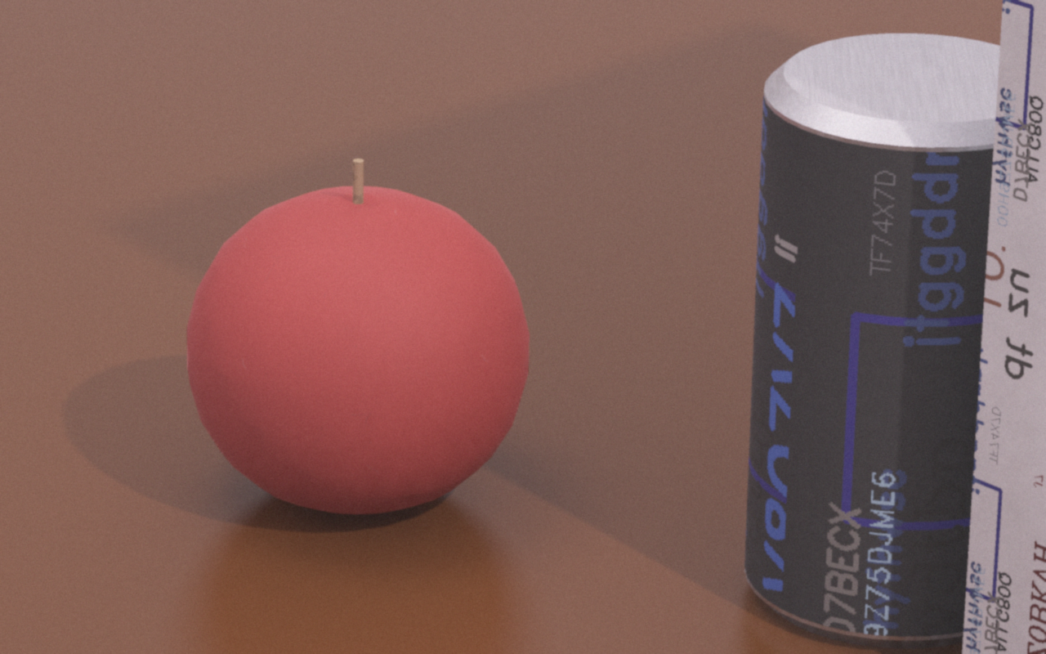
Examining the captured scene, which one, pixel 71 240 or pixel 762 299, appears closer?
pixel 762 299

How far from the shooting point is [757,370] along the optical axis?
0.930m

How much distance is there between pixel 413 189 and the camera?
46.75 inches

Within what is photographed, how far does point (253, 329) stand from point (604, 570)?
0.096 meters

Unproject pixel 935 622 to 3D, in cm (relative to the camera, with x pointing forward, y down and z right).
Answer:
(92.4, 6.4, 8.9)

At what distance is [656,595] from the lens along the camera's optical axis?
953mm

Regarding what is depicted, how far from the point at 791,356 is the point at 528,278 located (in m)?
0.222

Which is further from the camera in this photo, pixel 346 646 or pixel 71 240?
pixel 71 240

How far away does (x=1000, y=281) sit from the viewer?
87.0cm

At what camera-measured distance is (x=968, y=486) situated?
0.914 metres

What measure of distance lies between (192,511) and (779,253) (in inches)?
6.49

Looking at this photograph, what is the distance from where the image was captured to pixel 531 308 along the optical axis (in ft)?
3.635

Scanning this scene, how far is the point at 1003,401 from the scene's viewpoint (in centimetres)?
87.8

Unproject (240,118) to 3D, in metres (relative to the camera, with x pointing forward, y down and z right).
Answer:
(1.239, -0.061, -0.082)

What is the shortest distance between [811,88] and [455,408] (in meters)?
0.117

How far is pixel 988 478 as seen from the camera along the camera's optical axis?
0.887m

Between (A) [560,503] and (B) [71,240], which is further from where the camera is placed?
(B) [71,240]
